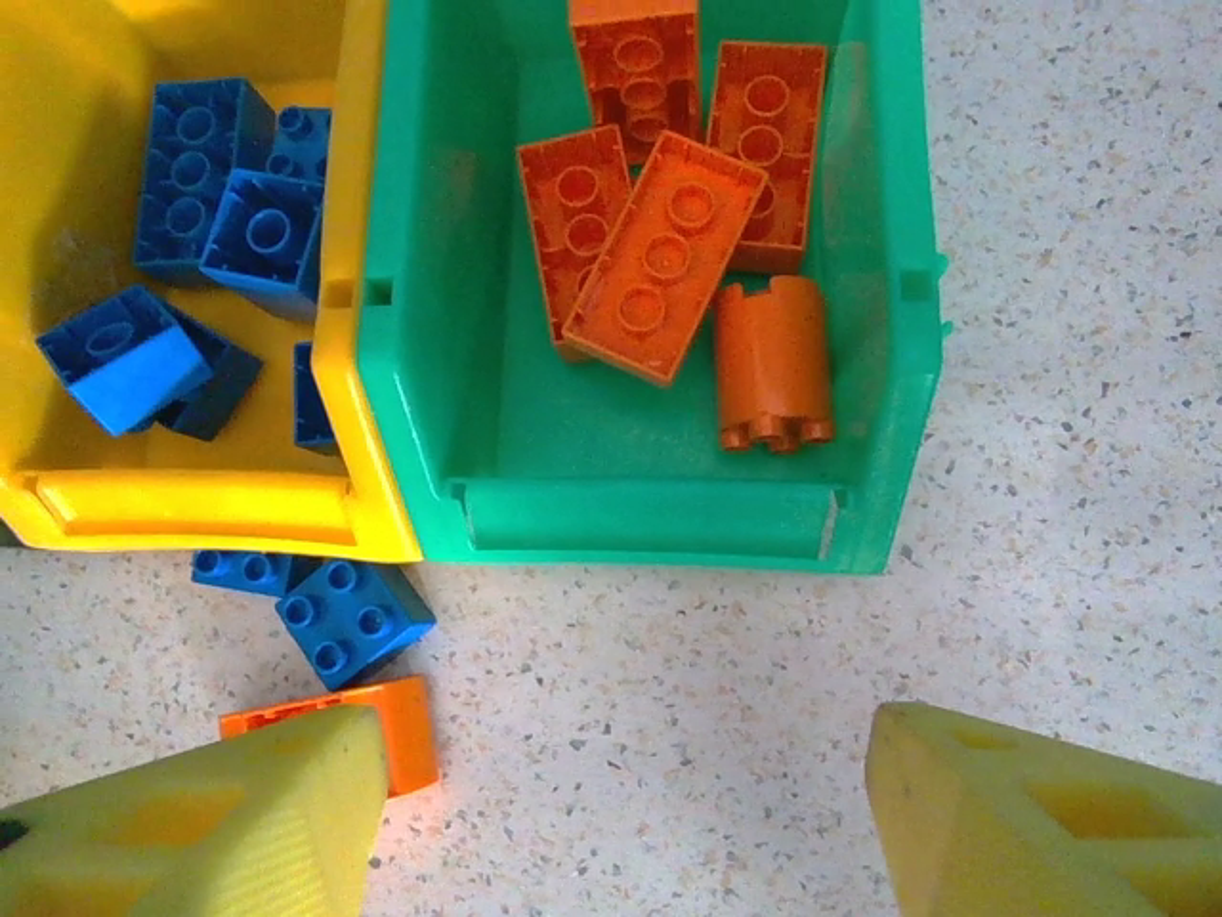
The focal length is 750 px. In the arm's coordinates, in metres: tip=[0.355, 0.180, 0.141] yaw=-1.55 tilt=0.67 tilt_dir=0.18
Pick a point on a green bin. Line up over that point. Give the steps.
Green bin: at (648, 520)
Going straight down, the gripper lands at: (679, 673)
Offset right in the picture ≈ -0.004 m
Offset up in the picture ≈ 0.039 m
Picture right, in the arm's axes = (cos(yaw), sin(yaw)) = (cos(-1.55), sin(-1.55)) = (0.021, -1.000)
Picture up, in the arm's axes = (-sin(yaw), cos(yaw)) = (1.000, 0.021)
Move = offset right × picture right + offset up × picture up = -0.004 × (0.021, -1.000) + 0.039 × (1.000, 0.021) = (0.039, 0.005) m
New position = tip + move = (0.355, 0.180) + (0.039, 0.005) = (0.394, 0.185) m
Distance to move = √(0.039² + 0.005²) = 0.039 m
Lined up to begin with (within 0.02 m)? 0.039 ≥ 0.02, so no
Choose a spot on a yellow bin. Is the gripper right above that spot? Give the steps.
Yellow bin: at (191, 507)
Going straight down, the gripper lands at: (679, 673)
Offset right in the picture ≈ -0.129 m
Offset up in the picture ≈ 0.046 m
Picture right, in the arm's axes = (cos(yaw), sin(yaw)) = (cos(-1.55), sin(-1.55)) = (0.021, -1.000)
Picture up, in the arm's axes = (-sin(yaw), cos(yaw)) = (1.000, 0.021)
Move = offset right × picture right + offset up × picture up = -0.129 × (0.021, -1.000) + 0.046 × (1.000, 0.021) = (0.043, 0.130) m
New position = tip + move = (0.355, 0.180) + (0.043, 0.130) = (0.398, 0.310) m
Distance to move = √(0.043² + 0.130²) = 0.137 m
Lined up (within 0.02 m)? 0.137 ≥ 0.02, so no
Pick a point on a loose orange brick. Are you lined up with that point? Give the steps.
Loose orange brick: at (407, 744)
Going straight down, the gripper lands at: (679, 673)
Offset right in the picture ≈ -0.076 m
Offset up in the picture ≈ -0.018 m
Picture right, in the arm's axes = (cos(yaw), sin(yaw)) = (cos(-1.55), sin(-1.55)) = (0.021, -1.000)
Picture up, in the arm's axes = (-sin(yaw), cos(yaw)) = (1.000, 0.021)
Move = offset right × picture right + offset up × picture up = -0.076 × (0.021, -1.000) + (-0.018) × (1.000, 0.021) = (-0.020, 0.076) m
New position = tip + move = (0.355, 0.180) + (-0.020, 0.076) = (0.335, 0.256) m
Distance to move = √((-0.020)² + 0.076²) = 0.079 m
Lined up (within 0.02 m)? 0.079 ≥ 0.02, so no
